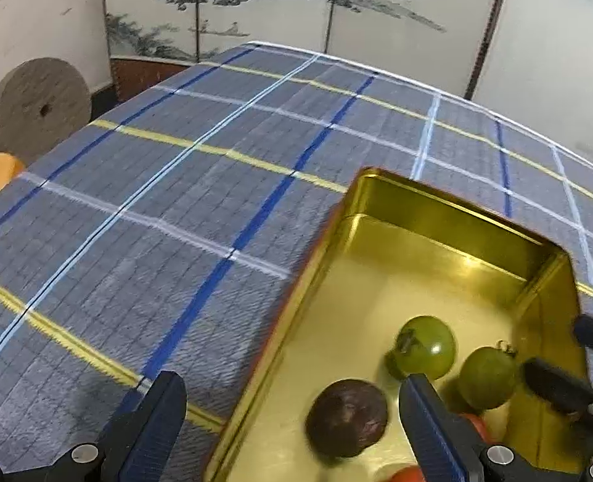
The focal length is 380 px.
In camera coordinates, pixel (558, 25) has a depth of 0.60 meters.
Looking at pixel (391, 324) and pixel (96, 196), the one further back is pixel (96, 196).
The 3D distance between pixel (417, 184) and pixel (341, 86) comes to 0.29 meters.
